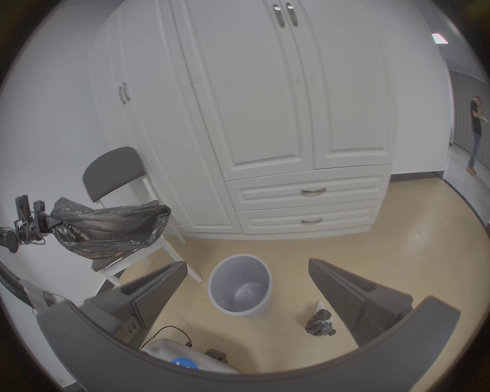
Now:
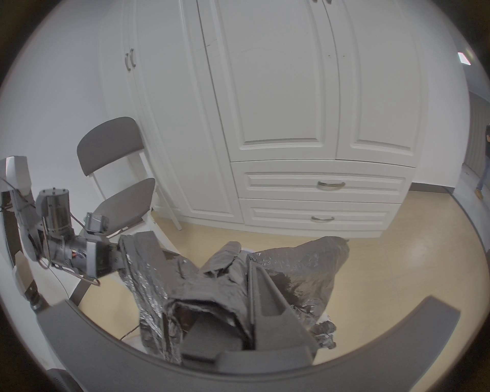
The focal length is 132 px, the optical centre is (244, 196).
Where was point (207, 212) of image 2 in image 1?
[209, 226]
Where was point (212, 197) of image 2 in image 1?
[212, 212]
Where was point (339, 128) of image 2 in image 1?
[313, 143]
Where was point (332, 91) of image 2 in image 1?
[304, 112]
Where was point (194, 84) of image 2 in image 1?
[186, 117]
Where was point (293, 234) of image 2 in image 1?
[288, 237]
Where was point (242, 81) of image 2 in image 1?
[227, 113]
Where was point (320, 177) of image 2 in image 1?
[303, 186]
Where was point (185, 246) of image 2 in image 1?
[191, 259]
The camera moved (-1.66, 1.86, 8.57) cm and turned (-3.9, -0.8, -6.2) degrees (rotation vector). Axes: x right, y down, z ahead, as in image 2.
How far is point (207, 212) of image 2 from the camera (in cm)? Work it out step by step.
In image 1: (209, 226)
Lens distortion: small
Without the rotation = (209, 226) rotated by (3.9, 0.8, 6.2) degrees = (209, 213)
Shift in x = 209 - 207 = 2 px, too small to triangulate
Estimated depth ≈ 77.4 cm
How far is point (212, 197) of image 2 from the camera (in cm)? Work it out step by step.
In image 1: (212, 212)
Lens distortion: small
Without the rotation = (212, 212) rotated by (3.9, 0.8, 6.2) degrees = (213, 200)
Shift in y = 200 - 197 = 3 px, too small to triangulate
Estimated depth ≈ 68.0 cm
